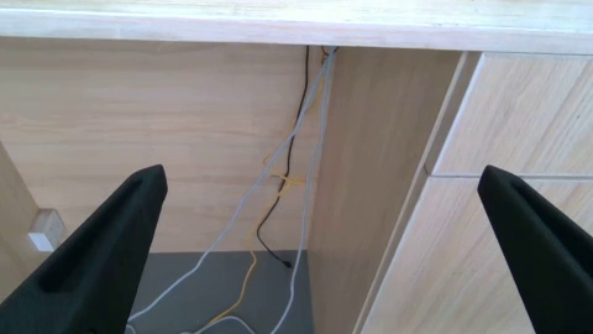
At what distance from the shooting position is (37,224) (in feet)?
3.30

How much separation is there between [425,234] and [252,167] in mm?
584

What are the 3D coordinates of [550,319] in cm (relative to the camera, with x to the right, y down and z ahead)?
(6.1, 3.6, 9.5)

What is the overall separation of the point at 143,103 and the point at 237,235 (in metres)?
0.47

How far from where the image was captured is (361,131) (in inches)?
24.61

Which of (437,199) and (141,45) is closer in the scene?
(437,199)

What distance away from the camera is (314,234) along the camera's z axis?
1045mm

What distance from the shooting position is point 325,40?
0.33 meters

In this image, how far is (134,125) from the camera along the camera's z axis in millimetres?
886

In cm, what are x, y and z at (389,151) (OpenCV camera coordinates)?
(11.3, -1.8, 50.2)

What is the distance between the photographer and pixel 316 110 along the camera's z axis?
874 mm

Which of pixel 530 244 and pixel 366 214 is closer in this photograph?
pixel 530 244

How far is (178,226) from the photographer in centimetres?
112.2

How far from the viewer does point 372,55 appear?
0.57 metres

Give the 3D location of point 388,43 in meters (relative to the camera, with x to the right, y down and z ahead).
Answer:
(0.073, -0.097, 0.331)

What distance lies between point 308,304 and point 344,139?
566 mm

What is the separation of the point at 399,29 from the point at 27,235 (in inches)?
40.32

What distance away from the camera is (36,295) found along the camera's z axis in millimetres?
75

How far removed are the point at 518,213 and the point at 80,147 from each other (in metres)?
0.98

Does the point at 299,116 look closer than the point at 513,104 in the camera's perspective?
No

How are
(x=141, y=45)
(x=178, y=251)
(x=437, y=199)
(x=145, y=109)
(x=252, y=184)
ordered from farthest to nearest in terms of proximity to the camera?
(x=178, y=251) > (x=252, y=184) > (x=145, y=109) > (x=141, y=45) > (x=437, y=199)

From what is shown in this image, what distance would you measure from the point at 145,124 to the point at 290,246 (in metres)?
0.55

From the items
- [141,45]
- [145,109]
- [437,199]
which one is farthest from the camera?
[145,109]
